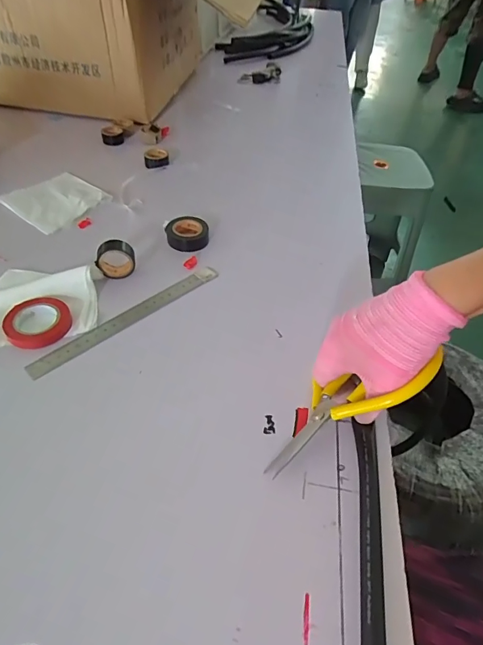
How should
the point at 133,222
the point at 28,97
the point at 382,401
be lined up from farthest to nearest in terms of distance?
1. the point at 28,97
2. the point at 133,222
3. the point at 382,401

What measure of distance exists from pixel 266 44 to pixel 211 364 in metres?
0.940

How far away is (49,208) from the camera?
1.827 ft

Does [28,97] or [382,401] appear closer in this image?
[382,401]

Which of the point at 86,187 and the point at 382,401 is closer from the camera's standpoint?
the point at 382,401

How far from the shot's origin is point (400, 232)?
1.665 m

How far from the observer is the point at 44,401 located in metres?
0.561

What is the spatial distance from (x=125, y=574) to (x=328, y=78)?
1.051 m

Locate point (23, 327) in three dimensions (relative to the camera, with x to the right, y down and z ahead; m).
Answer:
(-0.220, 0.005, 0.420)

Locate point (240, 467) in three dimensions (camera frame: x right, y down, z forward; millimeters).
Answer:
(-2, 196, 563)

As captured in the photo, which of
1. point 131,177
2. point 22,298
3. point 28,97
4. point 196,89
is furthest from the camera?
point 196,89

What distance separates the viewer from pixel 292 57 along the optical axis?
1094 mm

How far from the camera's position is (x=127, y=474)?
0.542 metres

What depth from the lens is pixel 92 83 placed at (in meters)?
0.722

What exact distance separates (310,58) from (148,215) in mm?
833

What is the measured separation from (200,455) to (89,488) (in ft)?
0.473

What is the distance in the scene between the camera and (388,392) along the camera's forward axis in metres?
0.313

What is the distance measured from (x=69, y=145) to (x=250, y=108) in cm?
35.4

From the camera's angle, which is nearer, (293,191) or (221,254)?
(221,254)

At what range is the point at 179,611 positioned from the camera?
0.447 metres

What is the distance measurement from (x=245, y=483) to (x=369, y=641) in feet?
1.045

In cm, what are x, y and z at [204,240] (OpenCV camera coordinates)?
(-4.5, -9.9, 50.8)

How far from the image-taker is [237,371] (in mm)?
589
